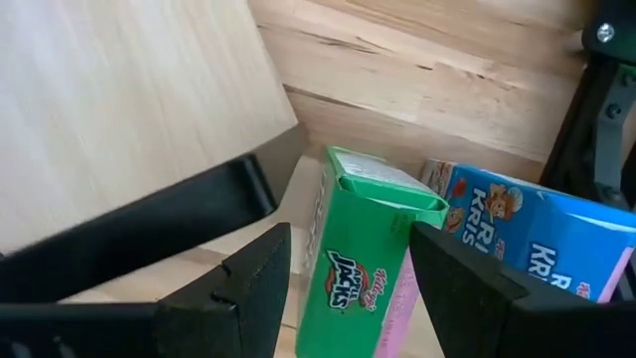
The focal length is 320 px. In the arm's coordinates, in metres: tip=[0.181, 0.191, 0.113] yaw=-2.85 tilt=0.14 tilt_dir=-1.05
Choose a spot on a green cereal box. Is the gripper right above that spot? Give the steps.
Green cereal box: at (363, 260)
Going straight down, the gripper lands at: (355, 231)
Gap right in the picture ≈ 0.003 m
Gap up in the picture ≈ -0.010 m
Picture right, in the arm's axes = (cos(yaw), sin(yaw)) = (cos(-2.85), sin(-2.85)) = (-0.958, -0.287)
Picture up, in the arm's axes = (-sin(yaw), cos(yaw)) = (0.287, -0.958)
Move = gap right × picture right + gap up × picture up = 0.003 × (-0.958, -0.287) + (-0.010) × (0.287, -0.958) = (-0.006, 0.009) m
New position = tip + move = (0.181, 0.191) + (-0.006, 0.009) = (0.175, 0.200) m
Length of the move = √((-0.006)² + 0.009²) = 0.011 m
Lined up (within 0.02 m)? 0.011 < 0.02, so yes
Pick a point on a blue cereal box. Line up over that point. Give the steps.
Blue cereal box: at (542, 239)
Going straight down, the gripper lands at: (355, 231)
Gap right in the picture ≈ 0.067 m
Gap up in the picture ≈ -0.003 m
Picture right, in the arm's axes = (cos(yaw), sin(yaw)) = (cos(-2.85), sin(-2.85)) = (-0.958, -0.287)
Picture up, in the arm's axes = (-sin(yaw), cos(yaw)) = (0.287, -0.958)
Move = gap right × picture right + gap up × picture up = 0.067 × (-0.958, -0.287) + (-0.003) × (0.287, -0.958) = (-0.065, -0.016) m
New position = tip + move = (0.181, 0.191) + (-0.065, -0.016) = (0.116, 0.175) m
Length of the move = √((-0.065)² + (-0.016)²) = 0.067 m
Already lined up (within 0.02 m)? 0.067 ≥ 0.02, so no
